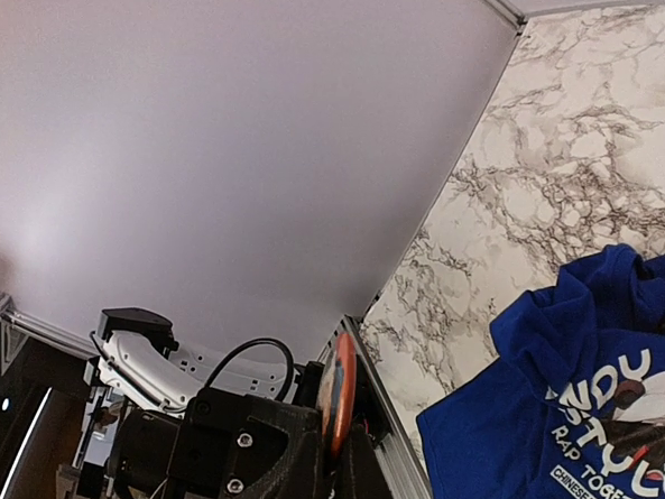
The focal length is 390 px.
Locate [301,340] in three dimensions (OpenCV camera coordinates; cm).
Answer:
(-6.8, 19.8, 82.6)

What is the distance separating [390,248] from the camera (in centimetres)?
78.4

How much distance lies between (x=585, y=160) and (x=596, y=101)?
0.091 meters

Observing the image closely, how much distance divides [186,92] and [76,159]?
0.778ft

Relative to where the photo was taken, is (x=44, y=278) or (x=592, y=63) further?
(x=44, y=278)

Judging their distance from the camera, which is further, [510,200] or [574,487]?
[510,200]

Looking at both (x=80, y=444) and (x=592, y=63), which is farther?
(x=80, y=444)

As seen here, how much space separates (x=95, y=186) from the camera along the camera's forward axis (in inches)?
23.85

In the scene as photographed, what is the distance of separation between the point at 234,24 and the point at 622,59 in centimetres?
59.4

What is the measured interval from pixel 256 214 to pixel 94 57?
417 mm

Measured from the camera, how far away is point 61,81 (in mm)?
518

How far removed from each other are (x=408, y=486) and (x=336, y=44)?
2.314ft

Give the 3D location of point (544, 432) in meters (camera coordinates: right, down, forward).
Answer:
(0.201, 0.171, 0.299)

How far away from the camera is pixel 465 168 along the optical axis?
0.626 metres

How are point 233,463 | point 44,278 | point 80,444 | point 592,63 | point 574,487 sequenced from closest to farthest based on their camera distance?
point 233,463 → point 574,487 → point 592,63 → point 44,278 → point 80,444

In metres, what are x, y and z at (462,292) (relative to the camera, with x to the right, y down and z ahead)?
(0.185, 0.060, 0.528)

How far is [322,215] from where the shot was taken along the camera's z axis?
72.8cm

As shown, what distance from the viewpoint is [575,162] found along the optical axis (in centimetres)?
41.2

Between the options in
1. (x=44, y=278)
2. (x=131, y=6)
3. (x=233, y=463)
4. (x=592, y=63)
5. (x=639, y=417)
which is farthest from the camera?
(x=44, y=278)

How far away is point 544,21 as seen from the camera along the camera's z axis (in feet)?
1.751

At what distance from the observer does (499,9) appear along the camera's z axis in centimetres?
63.0

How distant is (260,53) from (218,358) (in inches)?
19.36

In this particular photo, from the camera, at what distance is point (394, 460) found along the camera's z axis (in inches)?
19.70
